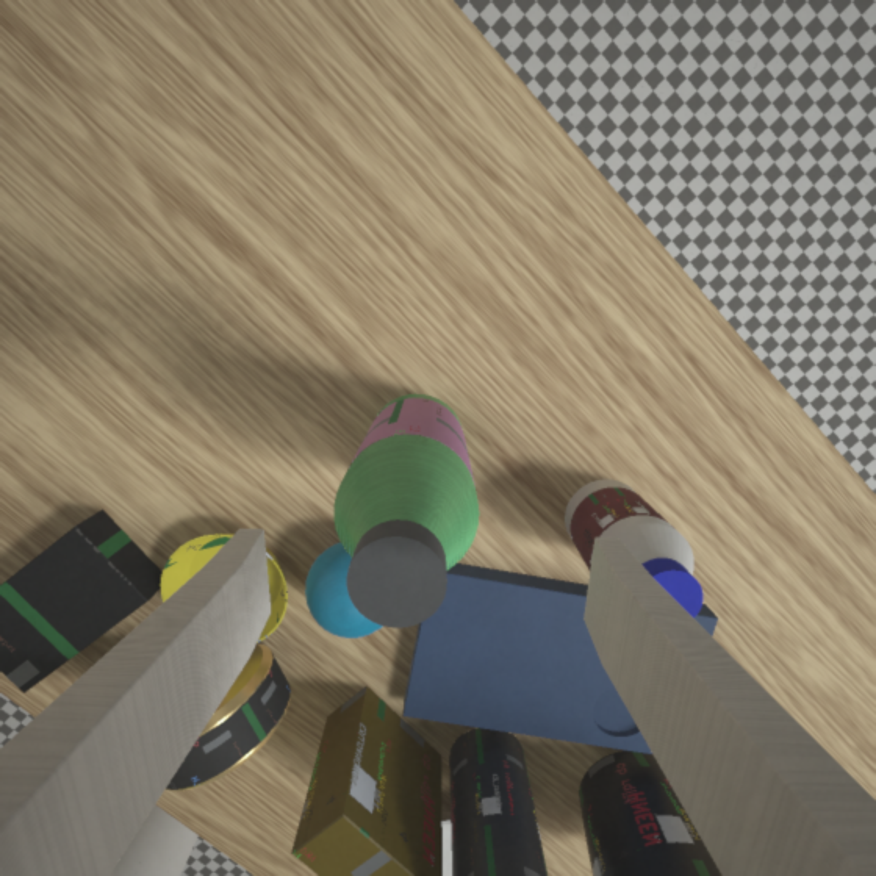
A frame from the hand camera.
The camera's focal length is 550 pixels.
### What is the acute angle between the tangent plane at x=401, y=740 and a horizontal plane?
90 degrees

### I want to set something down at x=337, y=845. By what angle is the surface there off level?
0 degrees

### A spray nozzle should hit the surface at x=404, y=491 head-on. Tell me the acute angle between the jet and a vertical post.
66 degrees

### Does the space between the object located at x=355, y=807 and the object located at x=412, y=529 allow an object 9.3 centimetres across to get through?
yes

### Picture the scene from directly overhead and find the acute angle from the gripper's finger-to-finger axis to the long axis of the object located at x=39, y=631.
38 degrees

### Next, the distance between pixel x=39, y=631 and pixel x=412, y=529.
30.3 centimetres

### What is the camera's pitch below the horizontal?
76 degrees

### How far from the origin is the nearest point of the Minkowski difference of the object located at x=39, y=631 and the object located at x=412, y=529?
15.9 centimetres

